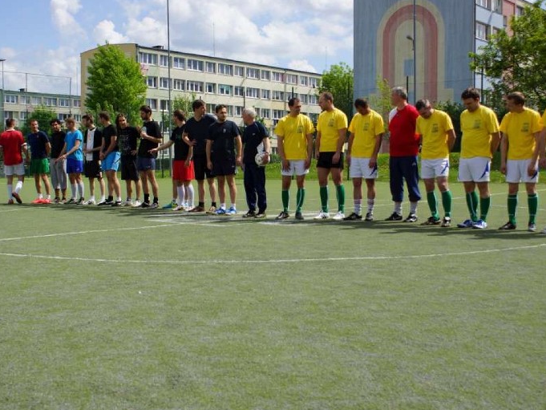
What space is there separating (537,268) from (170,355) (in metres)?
4.23

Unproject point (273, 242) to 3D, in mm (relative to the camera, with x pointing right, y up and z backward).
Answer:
(10, -482, -8902)

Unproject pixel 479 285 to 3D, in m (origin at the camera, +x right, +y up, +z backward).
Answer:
(1.75, -0.68, -5.86)

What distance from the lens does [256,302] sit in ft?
17.3

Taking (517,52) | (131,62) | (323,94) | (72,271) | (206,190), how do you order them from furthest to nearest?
(131,62) > (517,52) > (206,190) > (323,94) > (72,271)

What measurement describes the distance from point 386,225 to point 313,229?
1.25m

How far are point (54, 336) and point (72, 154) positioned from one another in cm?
1311

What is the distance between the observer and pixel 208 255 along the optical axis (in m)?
7.76

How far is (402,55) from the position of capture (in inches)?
2594

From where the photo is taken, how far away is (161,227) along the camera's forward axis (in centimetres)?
1105

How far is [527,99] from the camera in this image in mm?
49848

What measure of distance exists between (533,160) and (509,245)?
228cm

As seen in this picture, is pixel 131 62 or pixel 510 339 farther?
pixel 131 62

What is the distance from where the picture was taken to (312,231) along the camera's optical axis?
34.0ft

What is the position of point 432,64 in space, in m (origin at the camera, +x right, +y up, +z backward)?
(14.88, 13.08, -64.89)

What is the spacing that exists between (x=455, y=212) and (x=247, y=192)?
13.6 feet

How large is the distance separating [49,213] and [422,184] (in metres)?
17.1

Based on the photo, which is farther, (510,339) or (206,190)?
(206,190)

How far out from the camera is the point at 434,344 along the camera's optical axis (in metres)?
4.06

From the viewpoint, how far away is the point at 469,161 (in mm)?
10797

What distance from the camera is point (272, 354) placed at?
12.8 ft

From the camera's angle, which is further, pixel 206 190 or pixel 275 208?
pixel 206 190

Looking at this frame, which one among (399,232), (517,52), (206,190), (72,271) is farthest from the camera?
(517,52)
